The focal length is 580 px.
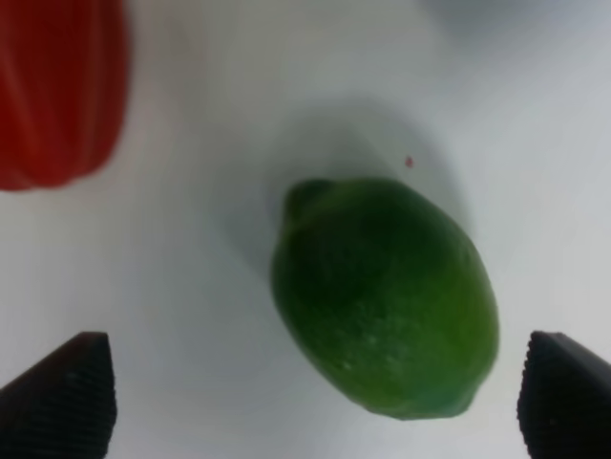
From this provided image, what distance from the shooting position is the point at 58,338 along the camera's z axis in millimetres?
218

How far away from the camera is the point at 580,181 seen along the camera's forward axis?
7.43 inches

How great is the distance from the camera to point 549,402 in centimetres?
11.0

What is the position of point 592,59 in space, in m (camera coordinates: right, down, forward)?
(0.088, -0.052, 0.181)

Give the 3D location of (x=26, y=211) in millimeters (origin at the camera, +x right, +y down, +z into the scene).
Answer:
(-100, -7, 208)

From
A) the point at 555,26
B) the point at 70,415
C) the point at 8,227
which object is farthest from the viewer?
the point at 8,227

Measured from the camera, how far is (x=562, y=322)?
0.654 ft

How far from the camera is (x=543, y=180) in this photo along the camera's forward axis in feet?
0.622

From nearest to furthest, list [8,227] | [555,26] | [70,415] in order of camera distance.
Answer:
[70,415] → [555,26] → [8,227]

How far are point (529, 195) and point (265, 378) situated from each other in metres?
0.112

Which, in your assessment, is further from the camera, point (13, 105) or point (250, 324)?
point (250, 324)

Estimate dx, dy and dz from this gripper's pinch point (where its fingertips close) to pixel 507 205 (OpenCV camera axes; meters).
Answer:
(0.063, -0.038, 0.072)

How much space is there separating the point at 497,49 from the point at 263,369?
0.135 metres

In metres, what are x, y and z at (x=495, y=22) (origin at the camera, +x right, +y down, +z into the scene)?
(0.057, -0.064, 0.180)

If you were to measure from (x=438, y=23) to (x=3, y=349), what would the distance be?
0.193 meters

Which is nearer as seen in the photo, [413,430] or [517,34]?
[517,34]

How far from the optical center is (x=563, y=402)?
10.5 cm

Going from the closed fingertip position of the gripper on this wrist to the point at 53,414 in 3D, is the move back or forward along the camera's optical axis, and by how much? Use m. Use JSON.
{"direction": "back", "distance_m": 0.027}

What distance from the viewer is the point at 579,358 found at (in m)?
0.105

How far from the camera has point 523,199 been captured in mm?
191

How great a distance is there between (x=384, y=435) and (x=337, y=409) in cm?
2.0

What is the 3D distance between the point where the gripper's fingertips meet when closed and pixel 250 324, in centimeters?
9.3

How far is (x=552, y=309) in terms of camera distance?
199 mm

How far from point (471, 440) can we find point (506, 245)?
0.073 meters

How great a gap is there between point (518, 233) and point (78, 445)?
5.81 inches

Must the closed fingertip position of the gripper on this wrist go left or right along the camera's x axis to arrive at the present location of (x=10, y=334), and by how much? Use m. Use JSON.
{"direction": "left", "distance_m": 0.113}

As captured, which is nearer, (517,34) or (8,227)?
(517,34)
